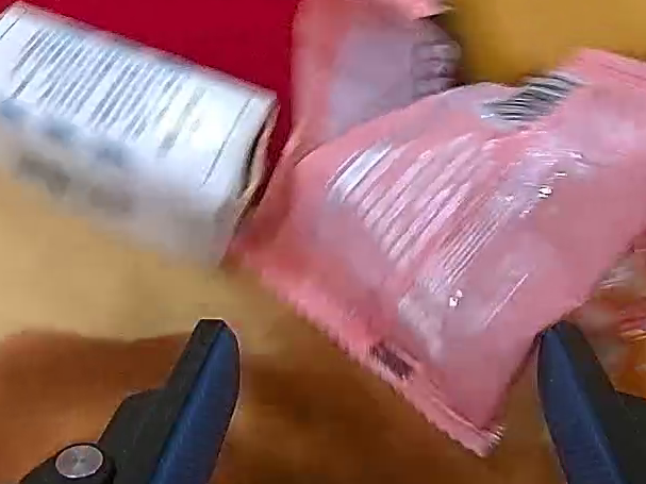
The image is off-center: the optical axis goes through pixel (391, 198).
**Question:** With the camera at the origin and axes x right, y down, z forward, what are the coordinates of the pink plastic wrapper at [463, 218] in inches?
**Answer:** (0.6, 0.3, 4.8)

